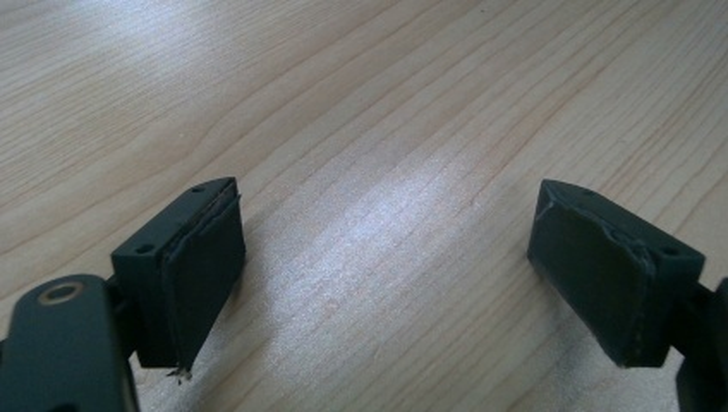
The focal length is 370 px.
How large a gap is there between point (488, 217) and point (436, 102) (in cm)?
4.4

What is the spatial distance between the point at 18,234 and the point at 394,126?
0.11m

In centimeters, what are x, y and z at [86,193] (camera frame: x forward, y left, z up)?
(11.0, 8.3, 0.4)

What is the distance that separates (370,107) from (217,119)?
50 millimetres

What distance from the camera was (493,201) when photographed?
11.1 centimetres

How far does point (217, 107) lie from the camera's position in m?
0.12

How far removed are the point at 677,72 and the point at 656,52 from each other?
0.036 feet

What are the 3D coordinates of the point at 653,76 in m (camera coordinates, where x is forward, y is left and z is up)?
(0.133, -0.104, 0.047)

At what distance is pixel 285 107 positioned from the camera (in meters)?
0.12

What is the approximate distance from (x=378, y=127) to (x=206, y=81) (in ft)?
0.20

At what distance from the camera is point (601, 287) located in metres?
0.06

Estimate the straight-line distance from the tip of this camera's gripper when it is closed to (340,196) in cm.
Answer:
1.2

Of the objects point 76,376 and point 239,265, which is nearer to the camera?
point 76,376

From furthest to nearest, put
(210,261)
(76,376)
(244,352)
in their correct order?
(244,352) > (210,261) > (76,376)

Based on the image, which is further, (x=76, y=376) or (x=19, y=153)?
(x=19, y=153)

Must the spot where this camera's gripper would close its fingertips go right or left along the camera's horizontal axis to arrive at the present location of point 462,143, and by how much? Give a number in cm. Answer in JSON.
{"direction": "right", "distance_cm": 2.7}

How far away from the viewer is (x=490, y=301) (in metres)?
0.10

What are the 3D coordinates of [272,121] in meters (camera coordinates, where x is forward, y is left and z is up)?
(0.122, 0.030, 0.028)

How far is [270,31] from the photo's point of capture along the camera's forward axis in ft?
0.46

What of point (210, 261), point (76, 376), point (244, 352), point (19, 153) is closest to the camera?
point (76, 376)

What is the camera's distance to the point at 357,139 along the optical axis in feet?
0.39

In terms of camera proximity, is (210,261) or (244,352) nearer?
(210,261)

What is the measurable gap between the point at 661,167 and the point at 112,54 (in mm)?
191

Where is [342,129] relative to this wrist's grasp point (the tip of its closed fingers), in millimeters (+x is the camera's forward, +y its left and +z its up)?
(13, 12, 20)

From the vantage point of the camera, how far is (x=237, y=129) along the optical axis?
12.0 centimetres

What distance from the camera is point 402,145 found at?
0.390 ft

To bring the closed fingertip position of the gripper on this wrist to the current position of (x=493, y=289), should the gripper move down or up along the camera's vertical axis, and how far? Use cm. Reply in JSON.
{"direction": "down", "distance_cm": 2.7}
